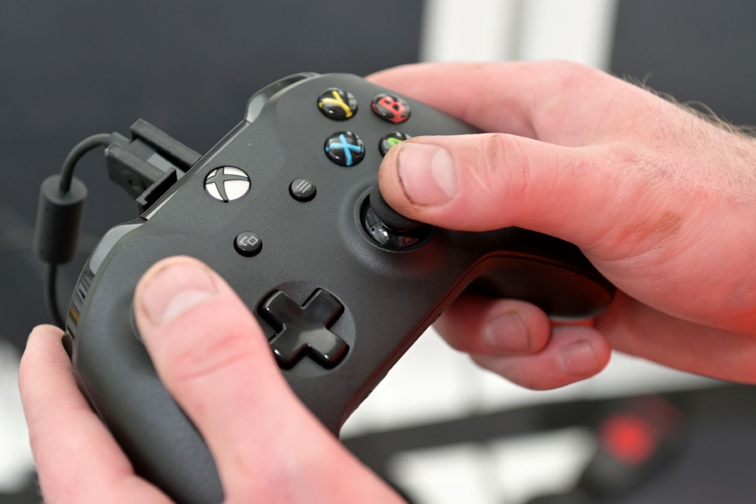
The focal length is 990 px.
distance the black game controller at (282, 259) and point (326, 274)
Straight line: 0.5 inches.
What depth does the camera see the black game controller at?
The camera is 10.6 inches from the black game controller.
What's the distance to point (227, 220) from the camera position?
It's about 10.7 inches away.
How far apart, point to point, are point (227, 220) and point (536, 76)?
About 5.4 inches.
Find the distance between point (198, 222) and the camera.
Around 10.6 inches.
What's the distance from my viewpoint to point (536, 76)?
Roughly 13.5 inches.
